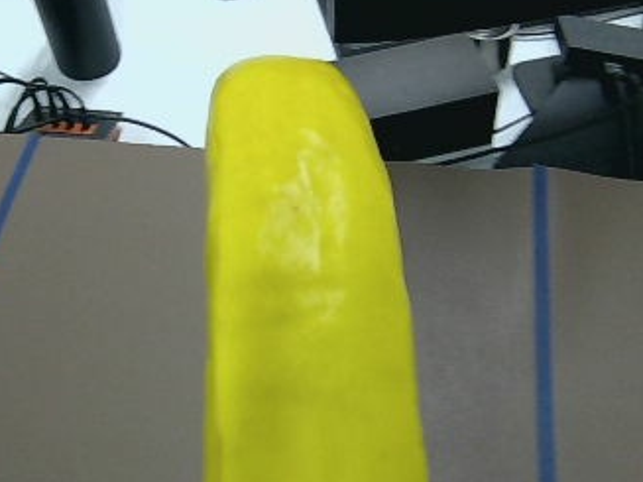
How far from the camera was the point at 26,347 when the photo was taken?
0.608 metres

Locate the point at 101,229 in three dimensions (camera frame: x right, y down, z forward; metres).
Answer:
(-0.164, -0.008, 0.667)

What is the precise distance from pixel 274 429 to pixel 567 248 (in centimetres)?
55.5

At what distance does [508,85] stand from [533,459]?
1.196 ft

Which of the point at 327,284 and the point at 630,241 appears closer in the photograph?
the point at 327,284

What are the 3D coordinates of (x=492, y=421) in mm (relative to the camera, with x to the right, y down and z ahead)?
(105, 112, 588)

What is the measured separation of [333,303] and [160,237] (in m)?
0.541

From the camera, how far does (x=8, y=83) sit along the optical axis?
0.785 metres

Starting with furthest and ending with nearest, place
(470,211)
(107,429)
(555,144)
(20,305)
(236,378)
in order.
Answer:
(555,144) → (470,211) → (20,305) → (107,429) → (236,378)

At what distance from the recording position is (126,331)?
61.6cm

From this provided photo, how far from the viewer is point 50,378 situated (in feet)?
1.960

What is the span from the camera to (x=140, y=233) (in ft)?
2.179

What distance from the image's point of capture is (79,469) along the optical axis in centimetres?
56.4

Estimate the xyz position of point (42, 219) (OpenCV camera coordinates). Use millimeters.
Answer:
(-211, -16, 671)

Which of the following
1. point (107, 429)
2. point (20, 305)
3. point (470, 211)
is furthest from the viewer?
point (470, 211)

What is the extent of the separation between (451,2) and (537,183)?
152mm

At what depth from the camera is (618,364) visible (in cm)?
60.7

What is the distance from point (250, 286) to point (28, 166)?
617 millimetres

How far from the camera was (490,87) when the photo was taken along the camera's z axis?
0.725 metres

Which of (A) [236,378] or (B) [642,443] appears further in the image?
(B) [642,443]

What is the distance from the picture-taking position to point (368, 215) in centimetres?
14.5

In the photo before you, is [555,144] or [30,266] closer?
[30,266]
